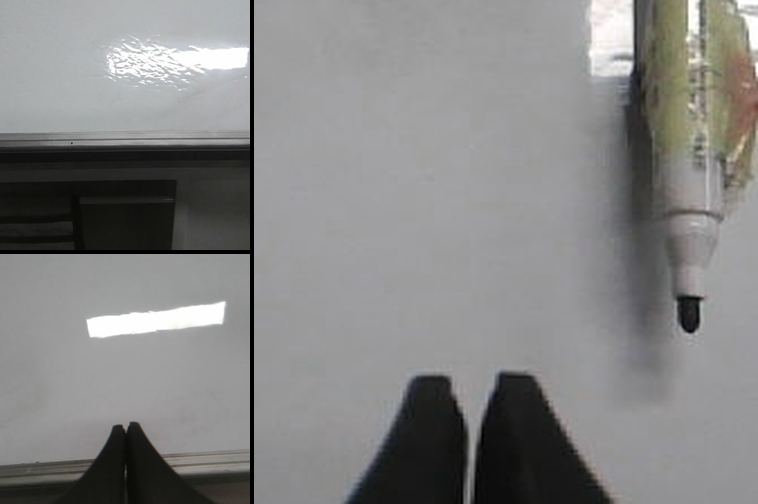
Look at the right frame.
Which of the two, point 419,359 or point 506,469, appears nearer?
point 506,469

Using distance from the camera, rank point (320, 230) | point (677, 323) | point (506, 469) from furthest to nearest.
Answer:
point (320, 230), point (677, 323), point (506, 469)

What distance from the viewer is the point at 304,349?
27.3 cm

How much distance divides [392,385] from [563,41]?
0.329 ft

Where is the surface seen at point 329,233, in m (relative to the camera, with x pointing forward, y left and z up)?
(0.280, 0.045, 0.005)

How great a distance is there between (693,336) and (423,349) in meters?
0.065

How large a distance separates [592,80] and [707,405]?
0.287 feet

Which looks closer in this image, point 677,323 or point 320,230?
point 677,323

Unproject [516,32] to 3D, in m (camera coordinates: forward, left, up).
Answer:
(0.294, -0.003, 0.059)

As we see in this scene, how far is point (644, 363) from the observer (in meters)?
0.270

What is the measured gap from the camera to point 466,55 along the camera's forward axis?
0.292 m

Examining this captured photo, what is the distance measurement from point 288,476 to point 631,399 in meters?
0.082

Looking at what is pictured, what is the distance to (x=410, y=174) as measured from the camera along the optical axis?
284 millimetres

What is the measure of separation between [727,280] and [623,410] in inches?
1.61

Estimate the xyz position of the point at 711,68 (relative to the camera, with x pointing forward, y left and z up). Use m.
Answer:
(0.259, -0.048, 0.043)

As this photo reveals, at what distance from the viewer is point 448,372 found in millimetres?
271

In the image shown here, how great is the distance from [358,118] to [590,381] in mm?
90

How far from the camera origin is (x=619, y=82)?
0.289m

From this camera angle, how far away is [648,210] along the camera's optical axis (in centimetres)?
28.0

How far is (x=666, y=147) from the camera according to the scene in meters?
0.256

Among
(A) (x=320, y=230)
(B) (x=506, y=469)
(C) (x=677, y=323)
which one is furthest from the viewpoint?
(A) (x=320, y=230)

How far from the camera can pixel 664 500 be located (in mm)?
259

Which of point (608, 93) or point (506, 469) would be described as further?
point (608, 93)
